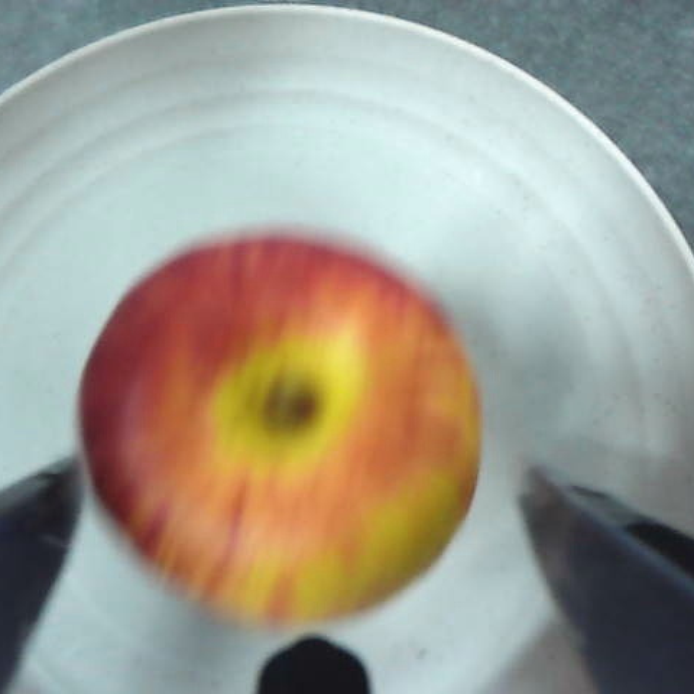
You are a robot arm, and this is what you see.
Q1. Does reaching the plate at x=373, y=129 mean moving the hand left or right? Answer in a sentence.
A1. The side of the gripper that the plate is on is the right.

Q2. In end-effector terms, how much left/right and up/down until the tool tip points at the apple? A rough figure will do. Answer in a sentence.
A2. Getting the TCP in line with the apple takes 0 cm to the left and 3 cm up.

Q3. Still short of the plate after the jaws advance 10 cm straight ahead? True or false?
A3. False.

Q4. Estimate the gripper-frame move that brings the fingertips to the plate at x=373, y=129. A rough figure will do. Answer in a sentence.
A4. In the tool frame, the offset from the fingertips to the plate at x=373, y=129 is 2 cm to the right, 6 cm up and 6 cm forward.

